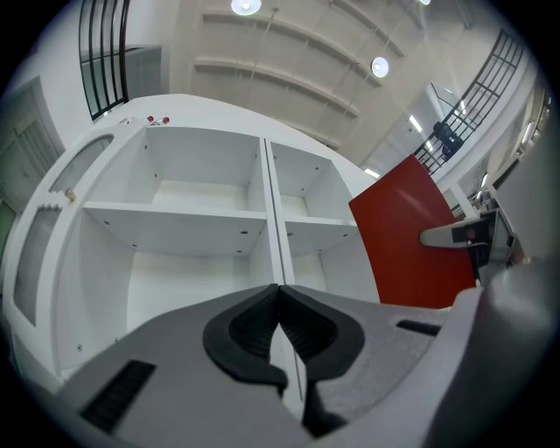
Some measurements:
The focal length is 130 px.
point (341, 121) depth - 151.7 inches.
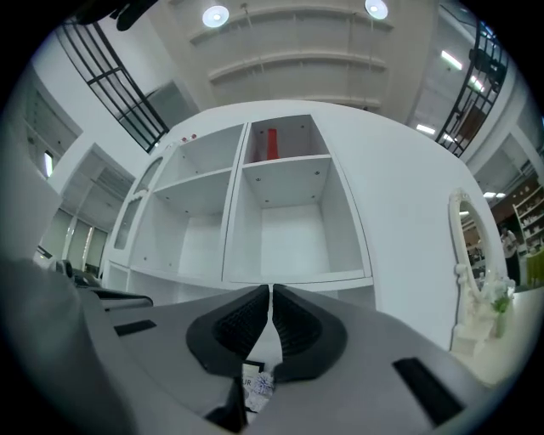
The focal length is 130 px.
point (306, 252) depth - 18.2 inches.
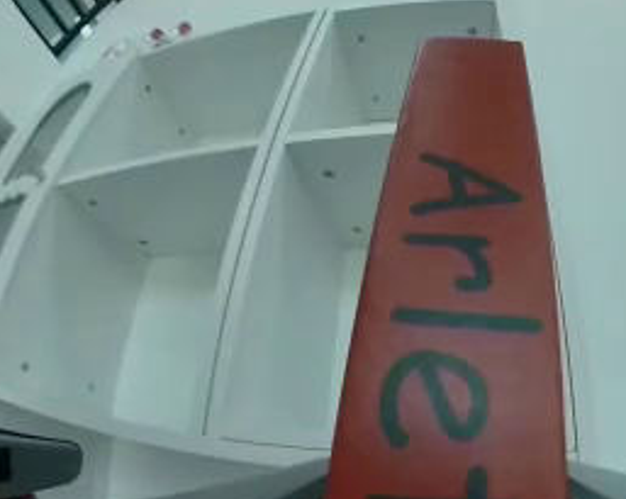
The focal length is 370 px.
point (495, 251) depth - 3.3 inches.
